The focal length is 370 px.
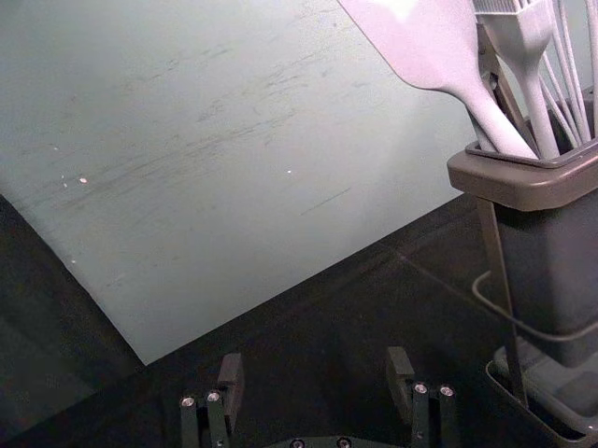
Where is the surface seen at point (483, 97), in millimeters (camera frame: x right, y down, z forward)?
(91, -60, 181)

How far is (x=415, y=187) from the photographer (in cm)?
80.8

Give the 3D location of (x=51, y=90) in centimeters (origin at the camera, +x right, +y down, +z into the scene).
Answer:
(-37.6, -19.4, 55.1)

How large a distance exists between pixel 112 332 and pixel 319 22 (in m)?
0.657

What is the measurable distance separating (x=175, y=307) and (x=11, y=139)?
1.253ft

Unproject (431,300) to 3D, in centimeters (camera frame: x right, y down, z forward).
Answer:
(15.1, 9.5, 42.6)

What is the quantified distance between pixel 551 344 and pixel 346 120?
1.790 feet

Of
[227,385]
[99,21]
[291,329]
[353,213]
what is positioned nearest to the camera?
[227,385]

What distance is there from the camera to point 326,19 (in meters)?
0.650

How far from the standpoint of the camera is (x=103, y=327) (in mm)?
623

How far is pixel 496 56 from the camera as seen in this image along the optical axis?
0.178 metres

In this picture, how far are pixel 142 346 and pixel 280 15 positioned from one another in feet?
2.151

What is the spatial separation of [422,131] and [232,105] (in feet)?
1.316

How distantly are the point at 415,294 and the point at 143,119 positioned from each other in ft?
1.629

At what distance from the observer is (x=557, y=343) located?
0.809 ft

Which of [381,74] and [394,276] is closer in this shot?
[394,276]

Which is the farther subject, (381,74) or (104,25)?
(381,74)

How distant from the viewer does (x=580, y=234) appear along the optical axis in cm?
20.6

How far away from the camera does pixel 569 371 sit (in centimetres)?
29.6

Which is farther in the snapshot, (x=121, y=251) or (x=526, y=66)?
(x=121, y=251)

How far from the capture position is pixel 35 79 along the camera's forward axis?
21.30 inches

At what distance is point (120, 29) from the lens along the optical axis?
21.92 inches

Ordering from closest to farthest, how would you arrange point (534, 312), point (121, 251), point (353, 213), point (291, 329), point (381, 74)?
point (534, 312), point (291, 329), point (121, 251), point (381, 74), point (353, 213)
